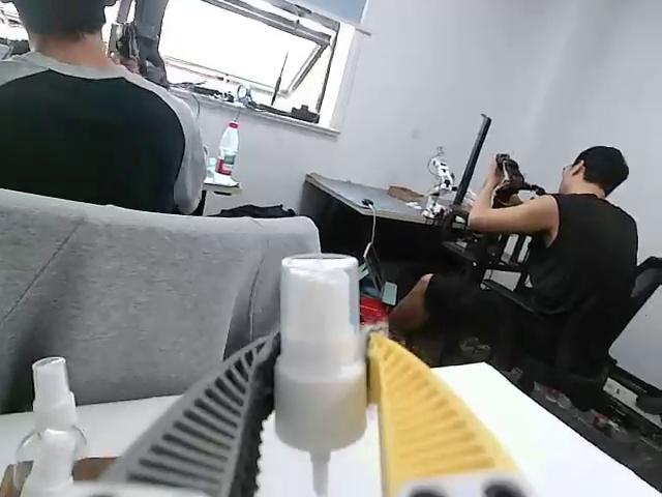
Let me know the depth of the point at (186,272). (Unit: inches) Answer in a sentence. The point at (186,272) sits 22.4 in from the camera.
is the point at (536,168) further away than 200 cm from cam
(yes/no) yes
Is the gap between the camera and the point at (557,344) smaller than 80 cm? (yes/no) no
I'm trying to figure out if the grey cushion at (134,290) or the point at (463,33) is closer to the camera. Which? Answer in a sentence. The grey cushion at (134,290) and the point at (463,33) differ in depth, and the closer of them is the grey cushion at (134,290).
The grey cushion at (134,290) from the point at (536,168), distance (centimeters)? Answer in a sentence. The actual distance between the grey cushion at (134,290) and the point at (536,168) is close to 313.8 cm.
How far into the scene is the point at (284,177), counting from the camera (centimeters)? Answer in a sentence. Looking through the camera, the point at (284,177) is about 271.6 cm away.
